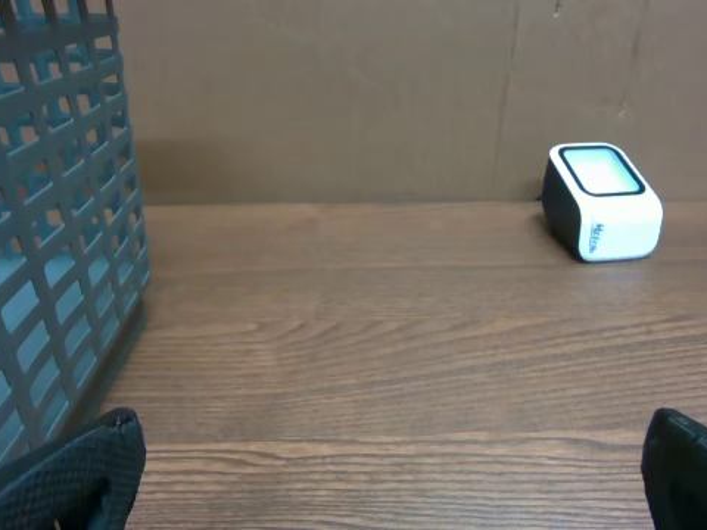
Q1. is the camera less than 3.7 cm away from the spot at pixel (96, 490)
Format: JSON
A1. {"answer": false}

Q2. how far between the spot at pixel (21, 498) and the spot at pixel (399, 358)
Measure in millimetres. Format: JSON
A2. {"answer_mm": 310}

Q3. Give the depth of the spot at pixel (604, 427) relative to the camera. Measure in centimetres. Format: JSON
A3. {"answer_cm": 29.6}

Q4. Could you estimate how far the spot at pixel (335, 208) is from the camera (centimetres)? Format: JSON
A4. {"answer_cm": 60.2}

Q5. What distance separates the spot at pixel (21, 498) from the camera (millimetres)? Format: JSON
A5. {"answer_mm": 65}

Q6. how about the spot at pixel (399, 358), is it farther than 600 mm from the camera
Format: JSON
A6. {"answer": false}

